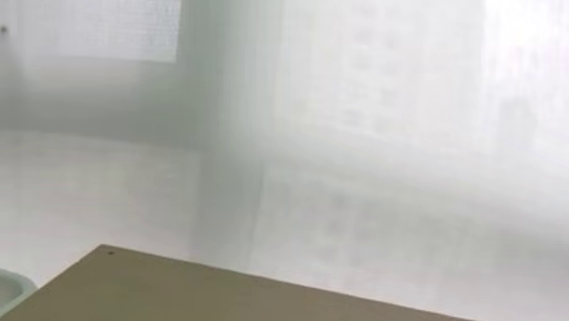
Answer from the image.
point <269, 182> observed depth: 613 mm.
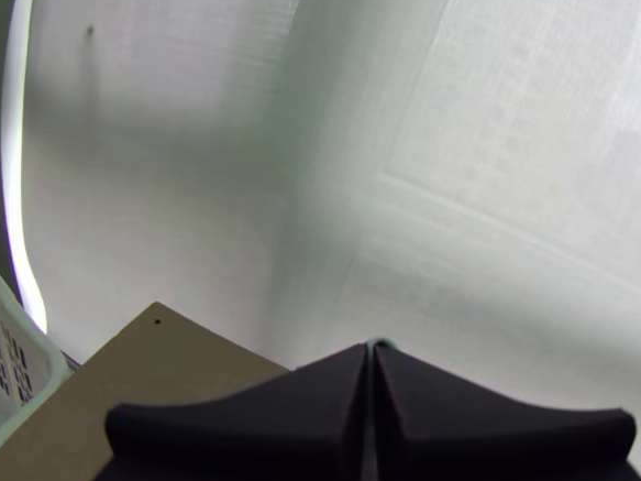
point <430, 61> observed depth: 279 mm.
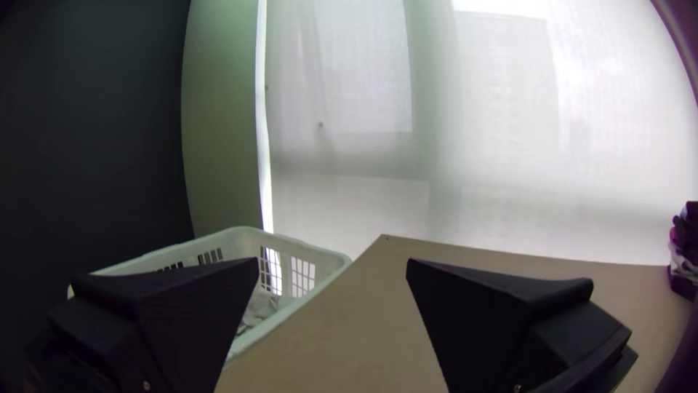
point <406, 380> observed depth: 208 mm.
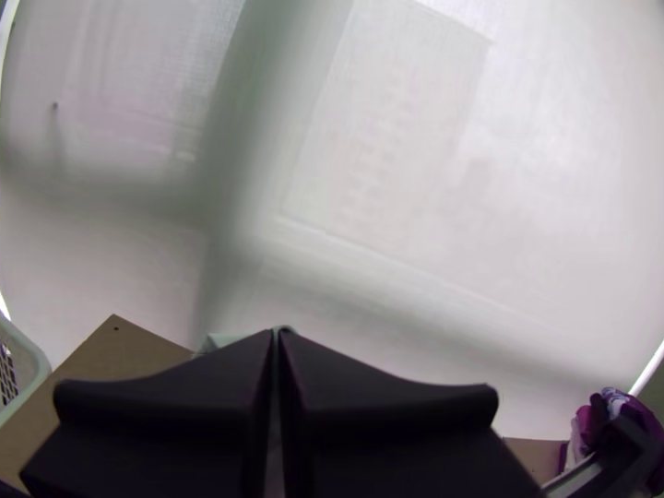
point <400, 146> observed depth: 370 mm.
